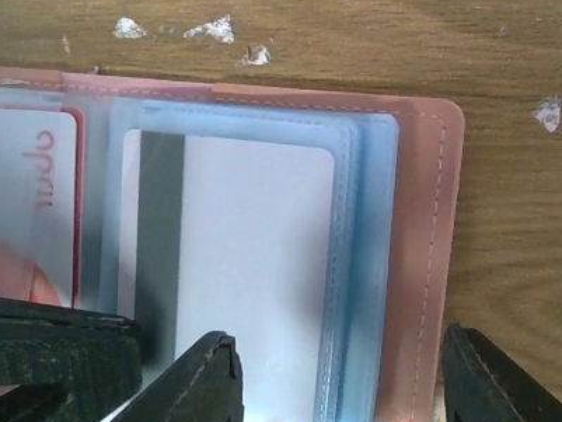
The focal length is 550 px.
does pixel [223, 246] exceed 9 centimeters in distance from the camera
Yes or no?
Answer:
Yes
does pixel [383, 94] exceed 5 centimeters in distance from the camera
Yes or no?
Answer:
Yes
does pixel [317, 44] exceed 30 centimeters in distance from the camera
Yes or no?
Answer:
No
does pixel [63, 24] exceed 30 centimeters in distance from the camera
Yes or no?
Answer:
No
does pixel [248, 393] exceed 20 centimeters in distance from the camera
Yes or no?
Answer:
No
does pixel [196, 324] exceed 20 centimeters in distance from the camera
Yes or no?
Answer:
No
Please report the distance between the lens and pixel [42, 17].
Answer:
Close to 14.8 centimeters.
